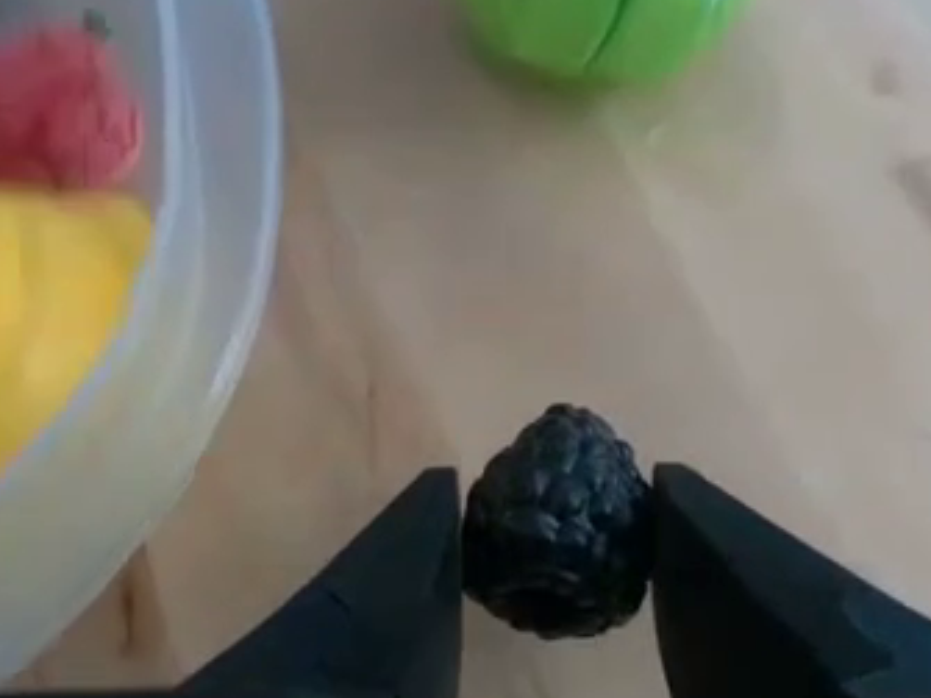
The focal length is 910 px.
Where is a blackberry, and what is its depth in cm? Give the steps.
Pixel: (557, 526)
Opposite edges: (557, 407), (557, 638)
Size in pixels = 638 − 407 = 231 px
Actual size ≈ 2.6 cm
Distance = focal length × actual size / size in pixels = 910 × 2.6 / 231 = 10.2 cm
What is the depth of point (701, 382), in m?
0.140
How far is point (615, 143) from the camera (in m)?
0.158
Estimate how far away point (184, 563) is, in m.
0.124
